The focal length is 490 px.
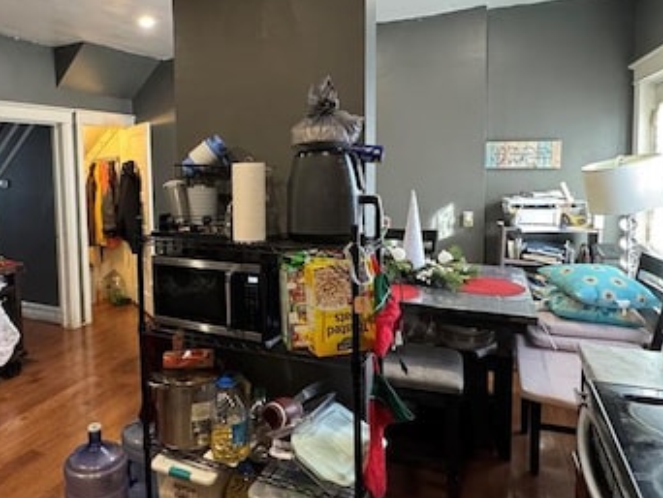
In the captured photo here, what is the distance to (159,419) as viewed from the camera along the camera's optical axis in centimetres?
169

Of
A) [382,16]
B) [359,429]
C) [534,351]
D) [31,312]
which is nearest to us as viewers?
[359,429]

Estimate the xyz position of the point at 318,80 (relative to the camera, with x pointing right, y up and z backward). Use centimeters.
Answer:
(-6, 60, -172)

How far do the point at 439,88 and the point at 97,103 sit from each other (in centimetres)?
305

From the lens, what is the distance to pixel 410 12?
376 cm

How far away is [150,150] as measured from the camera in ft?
15.1

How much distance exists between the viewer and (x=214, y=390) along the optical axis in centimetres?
170

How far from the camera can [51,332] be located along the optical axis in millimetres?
4103

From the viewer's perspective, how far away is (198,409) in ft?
5.49

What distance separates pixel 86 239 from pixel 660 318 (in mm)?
4020

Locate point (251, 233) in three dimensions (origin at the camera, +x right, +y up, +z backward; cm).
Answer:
(-27, 5, -154)

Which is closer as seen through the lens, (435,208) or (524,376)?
(524,376)

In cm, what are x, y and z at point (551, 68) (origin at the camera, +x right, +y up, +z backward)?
(154, 134, -393)

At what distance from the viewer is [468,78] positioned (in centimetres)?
395

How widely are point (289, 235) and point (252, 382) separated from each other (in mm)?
686

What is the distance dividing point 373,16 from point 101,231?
13.7 feet

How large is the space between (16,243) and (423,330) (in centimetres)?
400

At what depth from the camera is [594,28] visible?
150 inches

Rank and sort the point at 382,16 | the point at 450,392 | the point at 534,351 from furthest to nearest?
1. the point at 382,16
2. the point at 534,351
3. the point at 450,392

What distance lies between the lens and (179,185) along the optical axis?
1.72 m

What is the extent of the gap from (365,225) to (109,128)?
164 inches

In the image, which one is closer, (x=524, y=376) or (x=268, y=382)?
(x=268, y=382)

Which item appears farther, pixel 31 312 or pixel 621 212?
pixel 31 312
